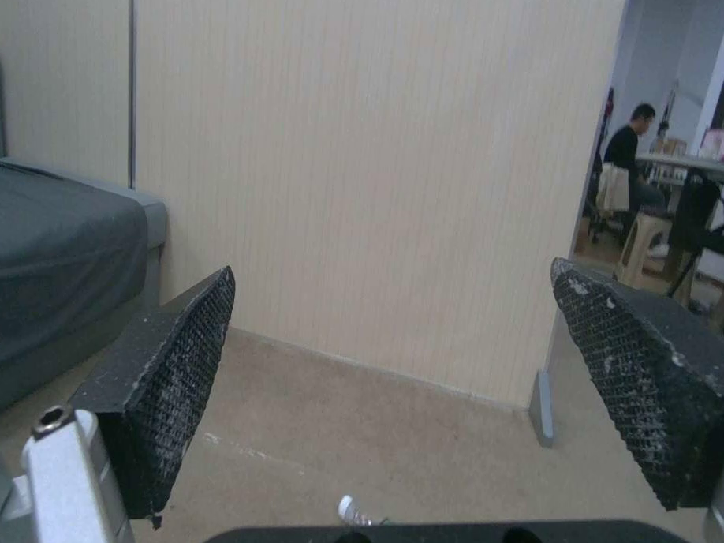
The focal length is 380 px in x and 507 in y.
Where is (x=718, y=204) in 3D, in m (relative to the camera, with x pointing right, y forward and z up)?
(1.991, 2.134, 0.283)

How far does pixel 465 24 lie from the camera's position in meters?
0.939

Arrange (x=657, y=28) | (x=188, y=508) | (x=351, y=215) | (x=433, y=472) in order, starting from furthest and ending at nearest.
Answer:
(x=657, y=28) > (x=351, y=215) > (x=433, y=472) > (x=188, y=508)

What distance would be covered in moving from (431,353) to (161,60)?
0.986m

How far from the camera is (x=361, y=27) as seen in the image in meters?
0.973

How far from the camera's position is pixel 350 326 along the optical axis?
1.131m

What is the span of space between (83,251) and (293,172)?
0.511m

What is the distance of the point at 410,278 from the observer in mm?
1076

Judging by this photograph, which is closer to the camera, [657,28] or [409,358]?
[409,358]

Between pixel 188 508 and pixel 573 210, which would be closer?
pixel 188 508

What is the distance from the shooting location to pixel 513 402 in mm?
1108

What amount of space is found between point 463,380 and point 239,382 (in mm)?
624

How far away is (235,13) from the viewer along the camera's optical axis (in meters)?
1.008

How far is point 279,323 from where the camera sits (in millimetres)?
1162

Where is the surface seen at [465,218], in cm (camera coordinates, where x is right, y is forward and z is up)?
(27.6, 102.4, 10.6)

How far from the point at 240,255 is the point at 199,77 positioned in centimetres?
38.8

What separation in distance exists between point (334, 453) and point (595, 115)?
0.876 metres

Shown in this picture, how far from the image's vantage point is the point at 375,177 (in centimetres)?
103.9

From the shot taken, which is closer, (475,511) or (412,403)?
(475,511)

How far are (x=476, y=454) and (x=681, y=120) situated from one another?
4.882 meters

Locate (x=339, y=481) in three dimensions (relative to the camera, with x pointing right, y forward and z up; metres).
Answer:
(-0.046, 0.769, -0.316)

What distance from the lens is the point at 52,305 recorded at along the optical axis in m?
0.764

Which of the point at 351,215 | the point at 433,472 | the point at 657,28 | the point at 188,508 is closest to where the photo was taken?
the point at 188,508
